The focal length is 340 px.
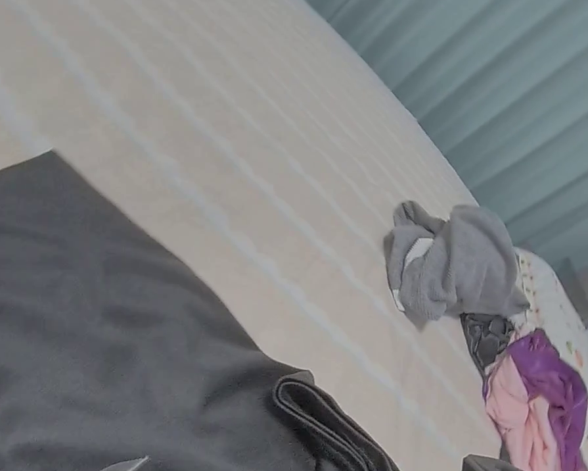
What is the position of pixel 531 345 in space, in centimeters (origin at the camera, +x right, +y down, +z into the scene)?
(35.8, 15.2, 42.6)

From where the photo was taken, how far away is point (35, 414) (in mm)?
113

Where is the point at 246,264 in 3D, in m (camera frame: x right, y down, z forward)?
(-0.037, 0.021, 0.261)

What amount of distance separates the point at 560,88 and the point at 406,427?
1.505 m

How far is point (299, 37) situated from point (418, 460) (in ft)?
2.771

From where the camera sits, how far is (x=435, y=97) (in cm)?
138.2

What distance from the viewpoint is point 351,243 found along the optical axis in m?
0.377

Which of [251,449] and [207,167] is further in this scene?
[207,167]

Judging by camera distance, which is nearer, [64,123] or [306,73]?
[64,123]

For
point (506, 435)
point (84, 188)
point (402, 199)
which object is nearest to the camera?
point (84, 188)

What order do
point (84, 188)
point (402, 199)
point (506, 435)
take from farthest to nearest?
point (402, 199), point (506, 435), point (84, 188)

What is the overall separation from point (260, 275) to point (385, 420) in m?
0.164

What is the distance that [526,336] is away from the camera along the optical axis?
43.8cm

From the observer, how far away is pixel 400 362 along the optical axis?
0.317m

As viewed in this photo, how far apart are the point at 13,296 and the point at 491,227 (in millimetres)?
495

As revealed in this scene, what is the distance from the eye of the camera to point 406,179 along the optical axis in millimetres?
651

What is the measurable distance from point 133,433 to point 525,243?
5.689 feet

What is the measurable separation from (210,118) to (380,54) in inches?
53.38

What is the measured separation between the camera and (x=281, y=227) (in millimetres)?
315

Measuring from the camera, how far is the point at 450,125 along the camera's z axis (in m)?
1.394

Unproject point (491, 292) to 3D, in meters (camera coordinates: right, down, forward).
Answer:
(0.281, 0.073, 0.437)

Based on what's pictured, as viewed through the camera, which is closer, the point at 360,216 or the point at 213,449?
the point at 213,449

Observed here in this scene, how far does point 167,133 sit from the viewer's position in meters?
0.288
